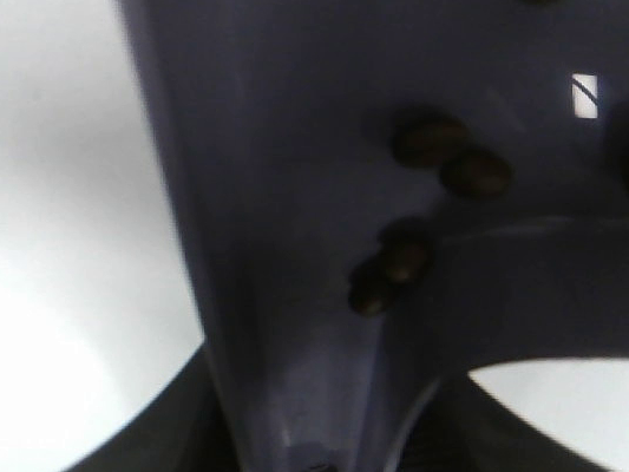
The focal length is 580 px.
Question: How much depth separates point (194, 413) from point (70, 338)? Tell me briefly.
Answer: Something like 9.6 centimeters.

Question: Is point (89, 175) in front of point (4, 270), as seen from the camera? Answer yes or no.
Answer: yes

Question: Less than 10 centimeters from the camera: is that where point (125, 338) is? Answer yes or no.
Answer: no

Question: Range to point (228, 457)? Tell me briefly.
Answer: Roughly 10.4 centimeters from the viewpoint.

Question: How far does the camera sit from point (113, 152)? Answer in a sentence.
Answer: That's 12.2 centimeters.

